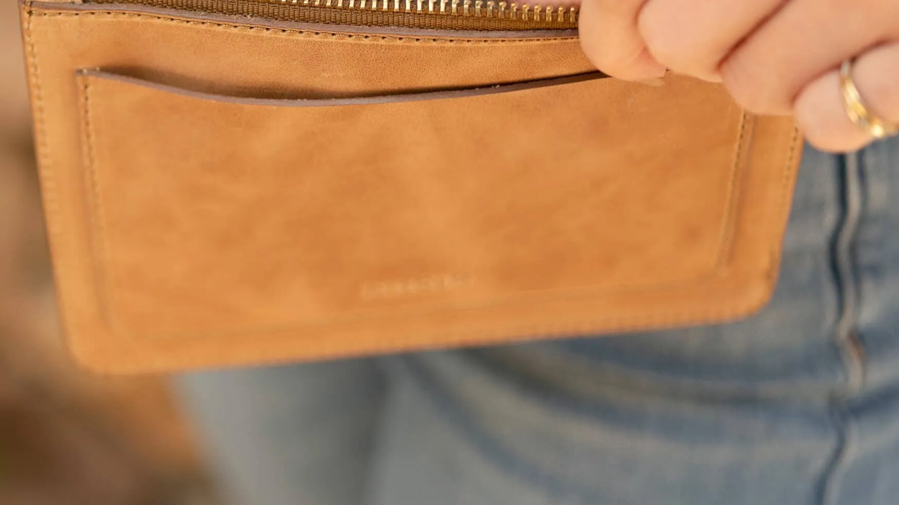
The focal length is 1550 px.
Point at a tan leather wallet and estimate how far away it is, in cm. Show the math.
Location: (374, 157)
Edge pixels: (36, 131), (786, 194)
Apparent size = √((786 - 36)² + (194 - 131)²) = 753 px
Physical size ≈ 18.2 cm
Depth = focal length · physical size / apparent size = 1550 · 18.2 / 753 = 37.5 cm
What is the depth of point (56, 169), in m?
0.381
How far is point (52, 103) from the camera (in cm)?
36.7
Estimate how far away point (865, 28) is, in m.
0.282
